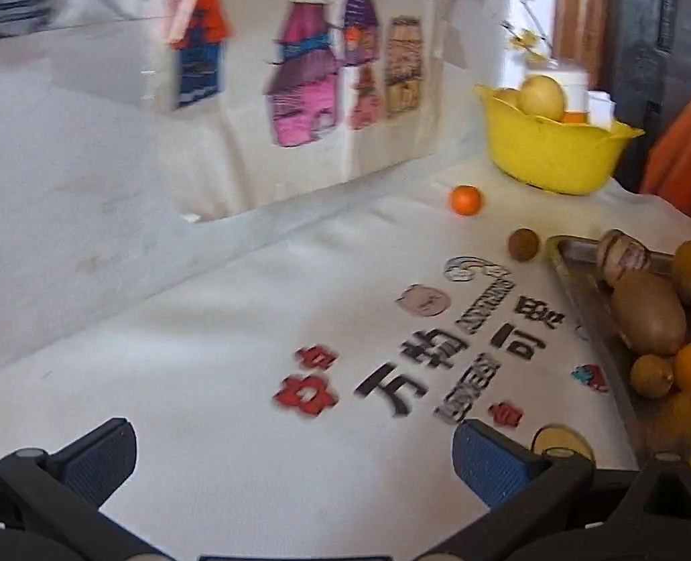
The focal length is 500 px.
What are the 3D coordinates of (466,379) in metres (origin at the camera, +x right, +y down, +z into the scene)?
(0.068, 0.054, 0.268)

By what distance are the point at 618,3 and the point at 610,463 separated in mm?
830

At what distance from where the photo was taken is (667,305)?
280mm

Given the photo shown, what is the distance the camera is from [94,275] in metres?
0.268

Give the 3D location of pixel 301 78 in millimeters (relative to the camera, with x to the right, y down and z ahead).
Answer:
(-30, -151, 349)

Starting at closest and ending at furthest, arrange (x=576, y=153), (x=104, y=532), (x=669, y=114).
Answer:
(x=104, y=532), (x=576, y=153), (x=669, y=114)

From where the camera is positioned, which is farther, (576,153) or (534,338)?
(576,153)

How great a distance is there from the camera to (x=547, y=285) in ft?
1.225

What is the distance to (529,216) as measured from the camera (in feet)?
1.616

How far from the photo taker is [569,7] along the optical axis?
0.573 m

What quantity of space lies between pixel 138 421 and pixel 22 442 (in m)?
0.060

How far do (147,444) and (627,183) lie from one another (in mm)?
929

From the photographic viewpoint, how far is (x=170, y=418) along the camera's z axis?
8.66 inches

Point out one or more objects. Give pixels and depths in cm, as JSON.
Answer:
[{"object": "printed cloth", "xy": [223, 348], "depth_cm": 27.1}]

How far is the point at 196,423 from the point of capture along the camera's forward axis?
0.220m

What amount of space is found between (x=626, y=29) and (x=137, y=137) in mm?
850

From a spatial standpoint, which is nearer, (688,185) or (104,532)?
(104,532)

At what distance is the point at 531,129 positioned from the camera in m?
0.510
